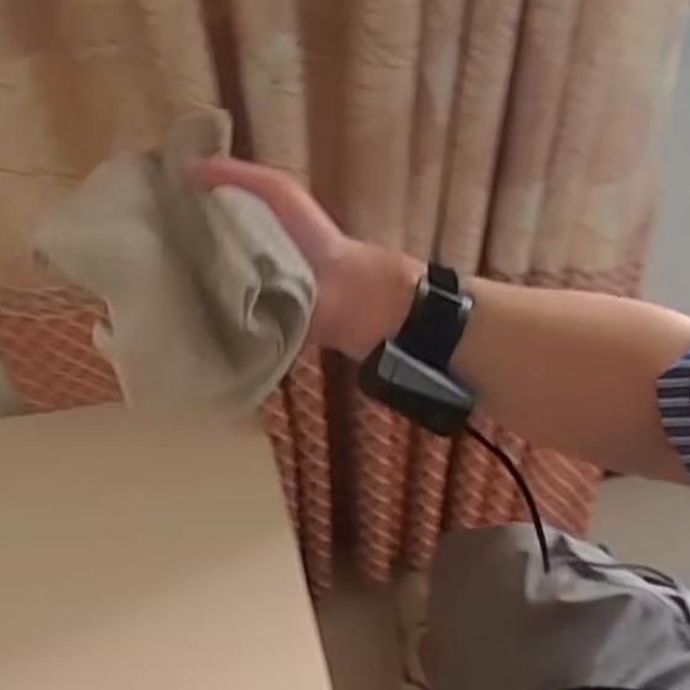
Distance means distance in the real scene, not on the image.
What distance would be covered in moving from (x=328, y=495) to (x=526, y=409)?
700mm

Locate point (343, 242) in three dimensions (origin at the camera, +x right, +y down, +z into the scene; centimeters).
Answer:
(-0.1, -6.5, 53.0)

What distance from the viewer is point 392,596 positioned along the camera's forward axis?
4.381 feet

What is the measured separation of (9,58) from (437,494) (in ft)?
2.860

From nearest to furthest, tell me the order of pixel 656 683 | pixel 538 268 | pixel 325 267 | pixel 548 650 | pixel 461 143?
1. pixel 325 267
2. pixel 656 683
3. pixel 548 650
4. pixel 461 143
5. pixel 538 268

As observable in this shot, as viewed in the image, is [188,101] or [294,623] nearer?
[188,101]

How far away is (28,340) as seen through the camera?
1019mm

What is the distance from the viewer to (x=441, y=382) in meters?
0.513

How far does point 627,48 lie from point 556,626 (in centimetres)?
58.2

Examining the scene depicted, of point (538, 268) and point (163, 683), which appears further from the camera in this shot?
point (538, 268)

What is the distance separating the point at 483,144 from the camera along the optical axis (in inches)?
36.69

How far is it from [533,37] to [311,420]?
535 millimetres

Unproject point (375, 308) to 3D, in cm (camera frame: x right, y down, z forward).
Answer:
(1.9, -2.3, 53.7)

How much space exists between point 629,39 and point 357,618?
898 millimetres

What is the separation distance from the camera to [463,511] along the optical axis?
1.351m

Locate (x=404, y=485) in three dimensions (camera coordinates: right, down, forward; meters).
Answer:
(0.092, 0.218, 1.300)

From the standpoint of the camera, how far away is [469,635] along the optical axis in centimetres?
101.1

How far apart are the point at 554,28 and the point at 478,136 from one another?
0.430 feet

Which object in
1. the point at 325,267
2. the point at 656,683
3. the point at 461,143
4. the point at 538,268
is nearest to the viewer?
the point at 325,267

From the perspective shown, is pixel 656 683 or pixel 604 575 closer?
pixel 656 683

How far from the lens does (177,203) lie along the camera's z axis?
1.681 ft

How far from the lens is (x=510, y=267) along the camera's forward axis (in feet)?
3.435

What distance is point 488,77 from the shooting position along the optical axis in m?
0.877
